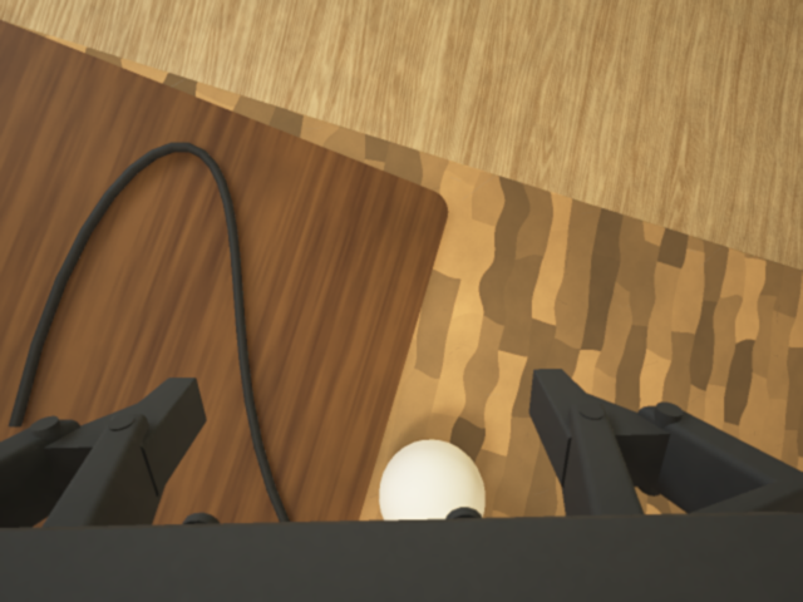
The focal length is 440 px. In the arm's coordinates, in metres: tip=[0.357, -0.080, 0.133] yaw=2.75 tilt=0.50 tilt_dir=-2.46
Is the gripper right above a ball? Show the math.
Ball: at (429, 482)
Going straight down, the gripper lands at: (317, 346)
Gap right in the image ≈ 0.057 m
Gap up in the image ≈ -0.076 m
Image right, in the arm's axes = (cos(yaw), sin(yaw)) = (cos(2.75), sin(2.75)) = (-0.924, 0.382)
Image up, in the arm's axes = (-sin(yaw), cos(yaw)) = (-0.382, -0.924)
Move = gap right × image right + gap up × image up = 0.057 × (-0.924, 0.382) + (-0.076) × (-0.382, -0.924) = (-0.024, 0.092) m
New position = tip + move = (0.357, -0.080) + (-0.024, 0.092) = (0.333, 0.012) m
Distance to move = √((-0.024)² + 0.092²) = 0.095 m
Lined up (within 0.02 m)? 0.095 ≥ 0.02, so no
